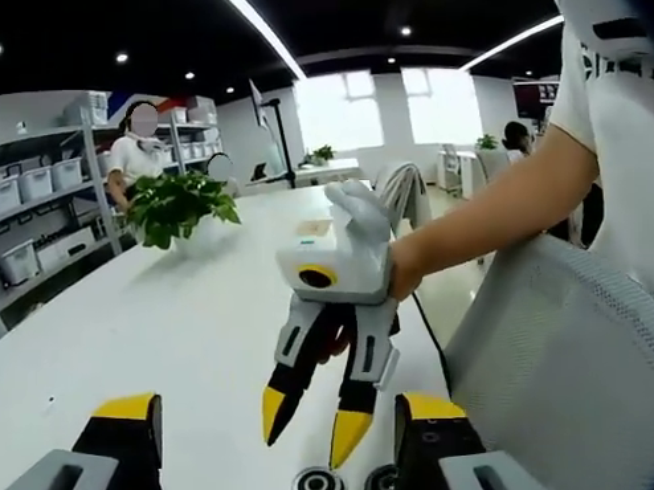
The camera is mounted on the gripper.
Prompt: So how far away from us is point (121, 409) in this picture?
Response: That's 7.0 cm.

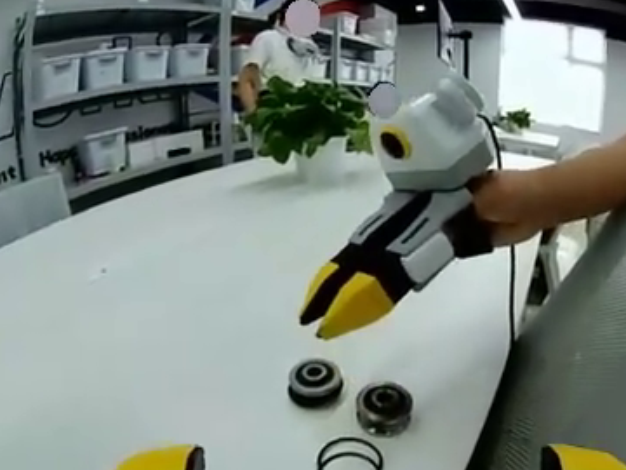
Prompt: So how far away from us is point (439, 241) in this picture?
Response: That's 22.2 cm.

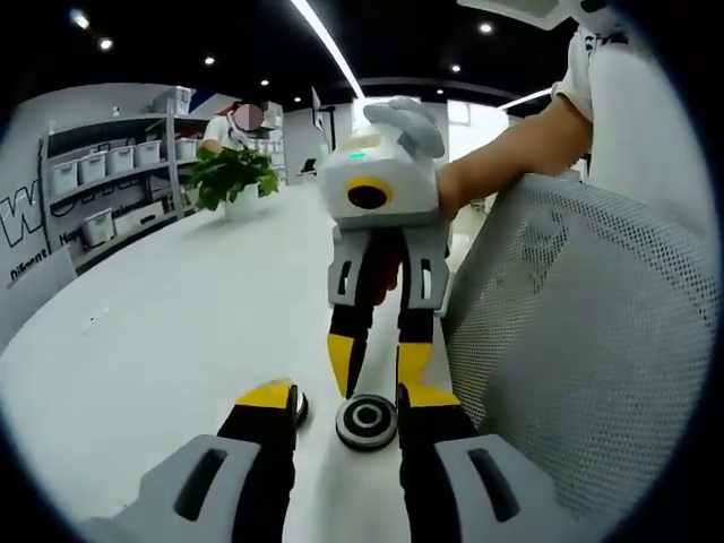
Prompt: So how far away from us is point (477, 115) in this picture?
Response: That's 418.7 cm.

